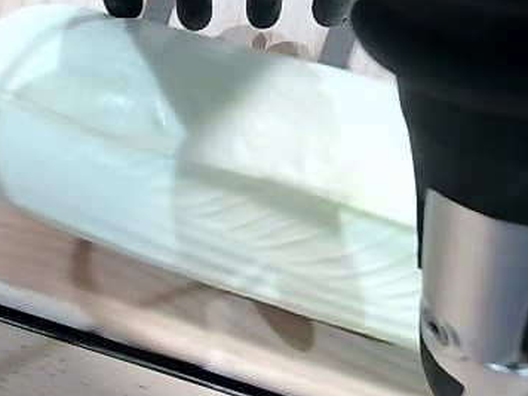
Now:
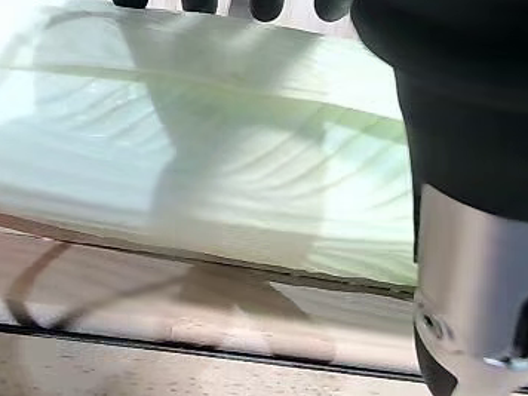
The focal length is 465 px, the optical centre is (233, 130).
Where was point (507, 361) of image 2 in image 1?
on the gripper
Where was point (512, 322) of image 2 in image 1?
on the gripper
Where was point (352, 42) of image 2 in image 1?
hidden
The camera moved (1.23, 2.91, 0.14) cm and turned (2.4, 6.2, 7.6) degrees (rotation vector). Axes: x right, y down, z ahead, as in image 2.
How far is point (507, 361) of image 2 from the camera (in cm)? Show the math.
Same point in image 1: it moves with the camera, so can't triangulate
Estimated depth ~ 7.9 cm
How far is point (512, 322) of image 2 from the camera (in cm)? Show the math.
Same point in image 1: it moves with the camera, so can't triangulate
Estimated depth ~ 7.6 cm
